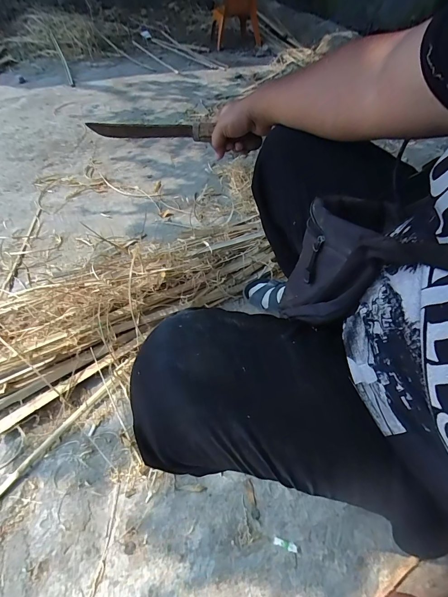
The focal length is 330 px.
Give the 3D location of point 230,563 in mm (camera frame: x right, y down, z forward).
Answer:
(11, 440, 555)

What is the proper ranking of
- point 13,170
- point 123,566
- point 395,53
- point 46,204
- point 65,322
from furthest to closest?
point 13,170
point 46,204
point 65,322
point 123,566
point 395,53

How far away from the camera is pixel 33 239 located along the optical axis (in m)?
1.085

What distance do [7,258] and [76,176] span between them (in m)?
0.475

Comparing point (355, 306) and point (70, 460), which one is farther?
point (70, 460)

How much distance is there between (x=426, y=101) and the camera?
31.5 centimetres

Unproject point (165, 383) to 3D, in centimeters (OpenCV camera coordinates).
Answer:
(-5.2, 7.6, 29.9)

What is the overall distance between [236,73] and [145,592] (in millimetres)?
2601

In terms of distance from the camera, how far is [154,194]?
1239 millimetres

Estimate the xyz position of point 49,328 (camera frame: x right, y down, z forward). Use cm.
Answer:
(-39.5, 6.7, 75.6)

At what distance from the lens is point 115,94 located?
184.5cm

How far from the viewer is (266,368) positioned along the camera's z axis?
0.311 metres

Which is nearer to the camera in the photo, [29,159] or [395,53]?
[395,53]

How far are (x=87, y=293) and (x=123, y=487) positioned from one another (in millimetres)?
393

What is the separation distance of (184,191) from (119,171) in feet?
1.038

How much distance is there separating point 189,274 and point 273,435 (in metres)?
0.577

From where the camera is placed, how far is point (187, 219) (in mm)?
1135

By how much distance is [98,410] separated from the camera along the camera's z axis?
721 millimetres

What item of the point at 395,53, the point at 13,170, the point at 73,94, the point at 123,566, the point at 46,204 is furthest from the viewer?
the point at 73,94

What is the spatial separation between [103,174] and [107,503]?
116.8 centimetres

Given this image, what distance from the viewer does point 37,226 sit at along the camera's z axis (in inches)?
45.05

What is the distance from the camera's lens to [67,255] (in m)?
1.054

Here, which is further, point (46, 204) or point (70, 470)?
point (46, 204)
